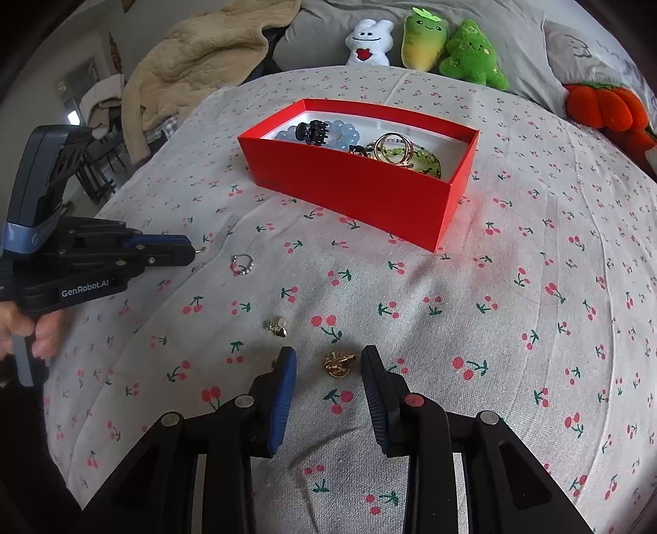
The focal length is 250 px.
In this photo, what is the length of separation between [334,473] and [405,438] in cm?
4.5

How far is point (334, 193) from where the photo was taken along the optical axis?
6.78 inches

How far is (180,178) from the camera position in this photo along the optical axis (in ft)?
0.868

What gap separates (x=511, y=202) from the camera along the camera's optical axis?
16.8cm

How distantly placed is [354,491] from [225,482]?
6.3 cm

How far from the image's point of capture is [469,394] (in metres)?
0.099

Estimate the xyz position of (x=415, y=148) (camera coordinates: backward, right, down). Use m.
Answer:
(-0.166, 0.066, -0.108)

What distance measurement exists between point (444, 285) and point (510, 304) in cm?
4.3

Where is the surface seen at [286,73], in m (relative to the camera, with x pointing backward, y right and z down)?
(-0.398, -0.094, -0.470)

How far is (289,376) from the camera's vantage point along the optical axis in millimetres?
102

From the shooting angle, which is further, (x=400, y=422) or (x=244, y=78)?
(x=244, y=78)

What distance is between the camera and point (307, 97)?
35.0 centimetres

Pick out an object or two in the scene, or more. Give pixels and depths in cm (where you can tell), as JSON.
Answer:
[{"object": "red box", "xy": [361, 189], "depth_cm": 15.4}, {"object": "beige blanket", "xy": [197, 62]}, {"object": "orange plush", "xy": [604, 111]}, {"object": "beaded silver ring", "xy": [242, 264]}, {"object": "gold pearl earring", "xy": [277, 327], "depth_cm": 13.8}]

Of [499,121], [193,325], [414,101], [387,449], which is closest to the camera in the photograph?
[387,449]

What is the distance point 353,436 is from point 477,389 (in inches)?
2.47

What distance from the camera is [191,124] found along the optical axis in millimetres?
506

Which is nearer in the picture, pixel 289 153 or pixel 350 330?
pixel 350 330

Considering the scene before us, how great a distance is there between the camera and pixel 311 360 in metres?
0.126
